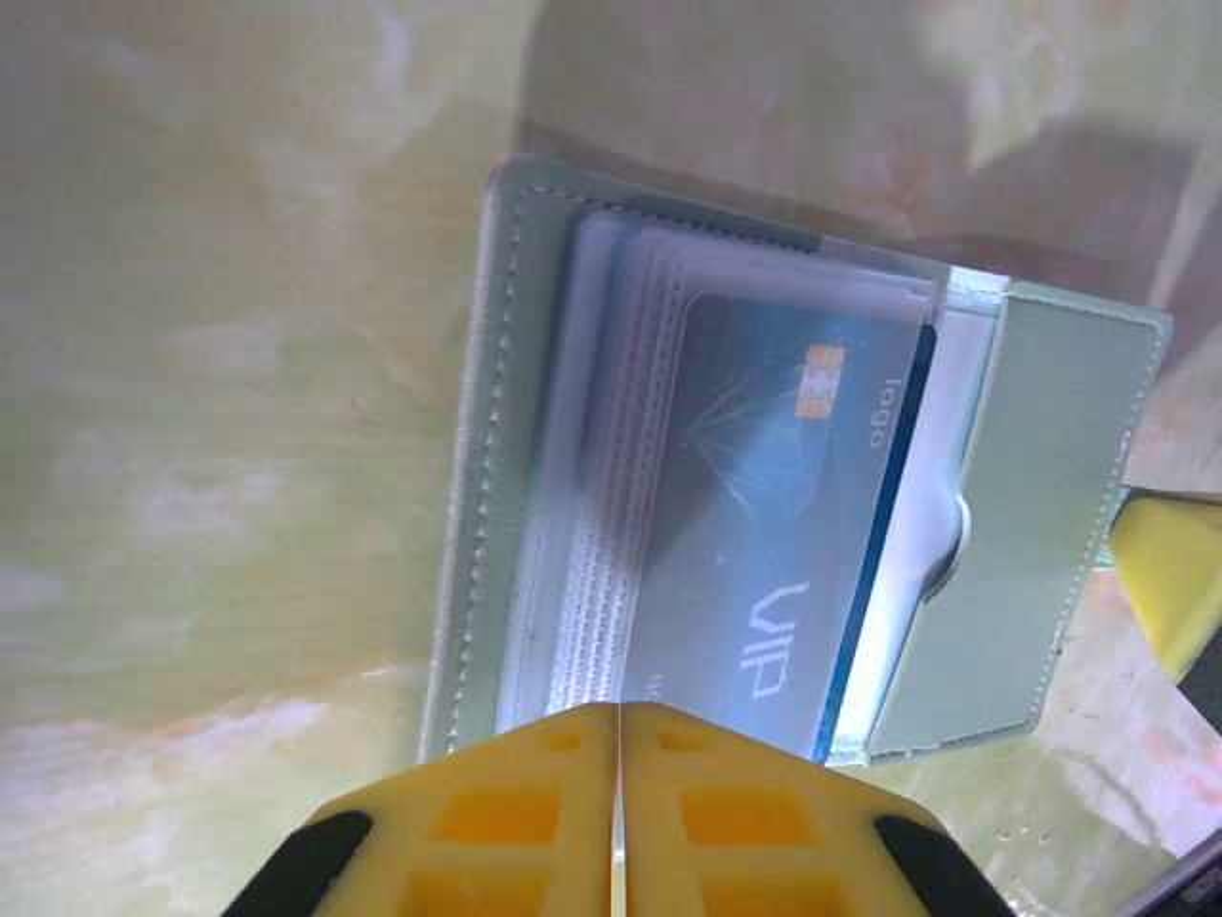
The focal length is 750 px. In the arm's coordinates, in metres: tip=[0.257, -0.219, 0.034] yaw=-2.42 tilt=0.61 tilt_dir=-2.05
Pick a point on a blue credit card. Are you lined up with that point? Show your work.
Blue credit card: pixel (795, 400)
Where the gripper would land if lowered vertically: (578, 653)
Offset right in the image ≈ 0.032 m
Offset up in the image ≈ 0.033 m
Image right, in the arm's axes = (cos(yaw), sin(yaw)) = (cos(-2.42), sin(-2.42)) = (-0.751, -0.661)
Image up, in the arm's axes = (-sin(yaw), cos(yaw)) = (0.661, -0.751)
Move = offset right · image right + offset up · image up = 0.032 · (-0.751, -0.661) + 0.033 · (0.661, -0.751) = (-0.002, -0.046) m
Goal = tip + move = (0.257, -0.219) + (-0.002, -0.046) = (0.255, -0.265) m
Length of the move = √((-0.002)² + (-0.046)²) = 0.046 m
Lined up (within 0.02 m)? 0.046 ≥ 0.02, so no
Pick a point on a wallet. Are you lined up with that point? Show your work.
Wallet: pixel (787, 488)
Where the gripper would land if lowered vertically: (578, 653)
Offset right in the image ≈ 0.032 m
Offset up in the image ≈ 0.020 m
Image right, in the arm's axes = (cos(yaw), sin(yaw)) = (cos(-2.42), sin(-2.42)) = (-0.751, -0.661)
Image up, in the arm's axes = (-sin(yaw), cos(yaw)) = (0.661, -0.751)
Move = offset right · image right + offset up · image up = 0.032 · (-0.751, -0.661) + 0.020 · (0.661, -0.751) = (-0.011, -0.036) m
Goal = tip + move = (0.257, -0.219) + (-0.011, -0.036) = (0.246, -0.255) m
Length of the move = √((-0.011)² + (-0.036)²) = 0.038 m
Lined up (within 0.02 m)? 0.038 ≥ 0.02, so no
